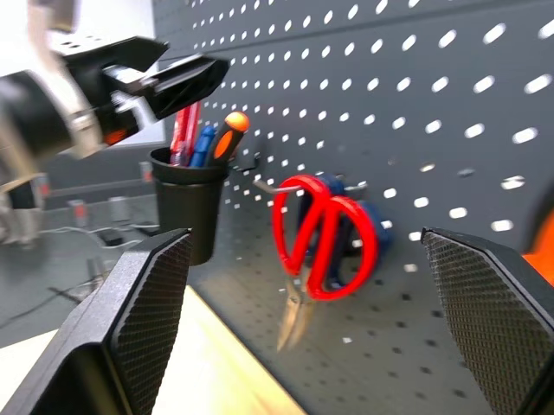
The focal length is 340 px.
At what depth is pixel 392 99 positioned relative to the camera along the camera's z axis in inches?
8.63

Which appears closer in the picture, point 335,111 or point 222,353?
point 335,111

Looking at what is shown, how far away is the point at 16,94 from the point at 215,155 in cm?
15.4

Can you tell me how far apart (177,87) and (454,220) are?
0.203 metres

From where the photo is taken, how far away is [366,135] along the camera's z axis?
0.240m

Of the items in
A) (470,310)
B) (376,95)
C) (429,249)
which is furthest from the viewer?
(376,95)

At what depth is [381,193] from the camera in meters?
0.238

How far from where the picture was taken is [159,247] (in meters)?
0.082

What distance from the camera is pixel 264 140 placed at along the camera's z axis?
0.351 metres

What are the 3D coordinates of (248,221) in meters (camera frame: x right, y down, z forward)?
(-0.029, 0.020, 0.418)

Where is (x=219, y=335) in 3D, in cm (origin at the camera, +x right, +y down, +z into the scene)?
(-7.9, 19.1, 50.0)

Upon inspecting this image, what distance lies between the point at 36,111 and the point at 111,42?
0.069m

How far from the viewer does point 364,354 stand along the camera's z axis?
0.295 m

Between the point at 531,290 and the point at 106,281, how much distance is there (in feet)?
0.279

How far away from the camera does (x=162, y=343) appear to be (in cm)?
7.7

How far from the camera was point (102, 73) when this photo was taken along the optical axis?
22.3cm

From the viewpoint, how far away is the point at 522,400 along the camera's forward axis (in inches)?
2.60

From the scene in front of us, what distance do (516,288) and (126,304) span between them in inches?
3.02

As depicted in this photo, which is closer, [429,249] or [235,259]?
[429,249]

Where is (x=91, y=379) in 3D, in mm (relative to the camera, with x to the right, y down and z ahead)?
(-32, 30, 59)

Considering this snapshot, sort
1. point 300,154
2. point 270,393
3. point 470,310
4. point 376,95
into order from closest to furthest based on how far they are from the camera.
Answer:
point 470,310
point 376,95
point 300,154
point 270,393

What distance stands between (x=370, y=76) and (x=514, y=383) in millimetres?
204
